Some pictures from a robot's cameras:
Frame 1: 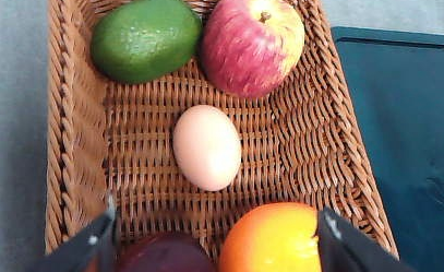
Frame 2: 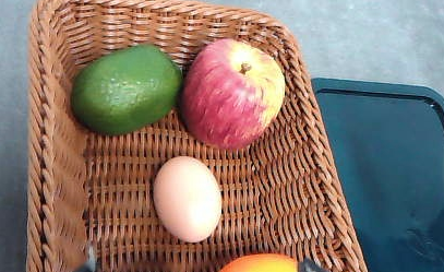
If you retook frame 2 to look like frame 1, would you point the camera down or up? down
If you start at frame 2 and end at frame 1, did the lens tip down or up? down
